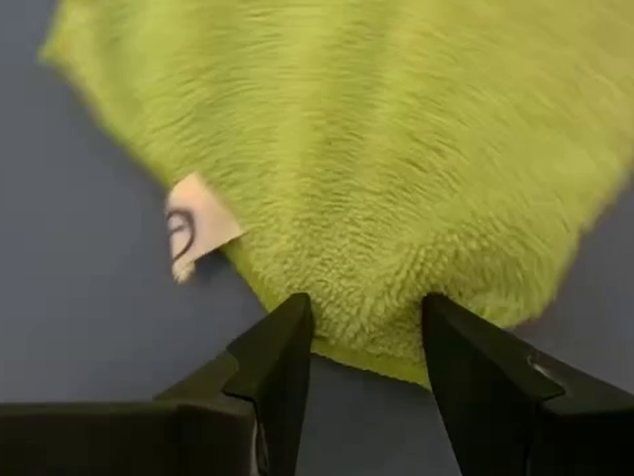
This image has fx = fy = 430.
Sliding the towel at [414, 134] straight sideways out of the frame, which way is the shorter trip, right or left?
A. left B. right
B. right
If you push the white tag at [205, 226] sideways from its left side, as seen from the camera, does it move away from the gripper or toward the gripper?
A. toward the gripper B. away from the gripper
A. toward the gripper
